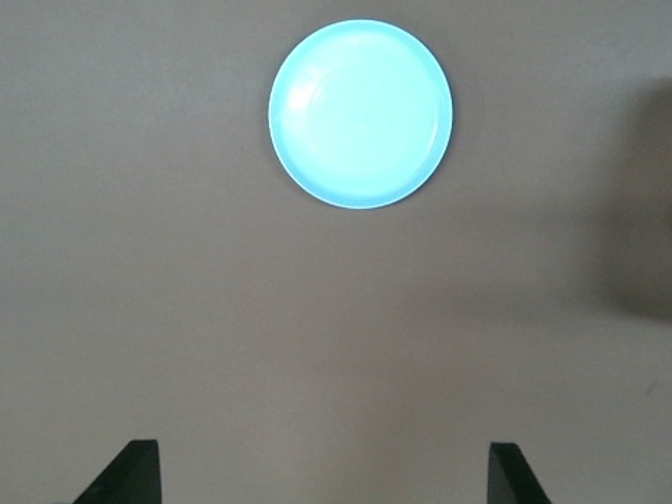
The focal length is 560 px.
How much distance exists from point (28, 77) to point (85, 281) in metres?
0.223

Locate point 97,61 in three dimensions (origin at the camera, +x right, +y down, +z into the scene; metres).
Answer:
(-0.245, -0.196, 0.584)

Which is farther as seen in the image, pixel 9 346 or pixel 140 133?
pixel 9 346

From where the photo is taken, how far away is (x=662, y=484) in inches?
25.05

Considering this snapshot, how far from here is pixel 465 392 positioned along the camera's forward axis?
630mm

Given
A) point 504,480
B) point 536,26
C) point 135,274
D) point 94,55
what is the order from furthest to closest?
point 135,274, point 94,55, point 536,26, point 504,480

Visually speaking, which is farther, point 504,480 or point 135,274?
point 135,274

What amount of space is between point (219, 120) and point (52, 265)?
25.3cm

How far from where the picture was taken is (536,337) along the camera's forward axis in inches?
24.01

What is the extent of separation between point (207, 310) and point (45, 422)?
253mm

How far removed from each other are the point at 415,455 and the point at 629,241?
0.342 metres

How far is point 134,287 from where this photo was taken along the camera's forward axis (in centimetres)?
63.2

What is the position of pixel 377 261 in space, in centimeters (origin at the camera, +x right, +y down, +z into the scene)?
(4.6, 1.0, 60.6)

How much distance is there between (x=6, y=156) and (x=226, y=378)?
13.34 inches

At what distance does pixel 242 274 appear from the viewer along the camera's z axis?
620mm

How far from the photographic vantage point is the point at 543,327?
0.607 metres

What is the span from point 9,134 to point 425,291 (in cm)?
47.6

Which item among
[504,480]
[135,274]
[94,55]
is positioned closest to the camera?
[504,480]

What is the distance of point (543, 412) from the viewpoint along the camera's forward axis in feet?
2.060

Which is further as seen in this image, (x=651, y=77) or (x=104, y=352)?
(x=104, y=352)

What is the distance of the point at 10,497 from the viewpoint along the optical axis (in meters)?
0.703

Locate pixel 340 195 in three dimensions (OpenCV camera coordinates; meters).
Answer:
(0.005, -0.059, 0.583)

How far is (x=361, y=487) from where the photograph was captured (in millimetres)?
665
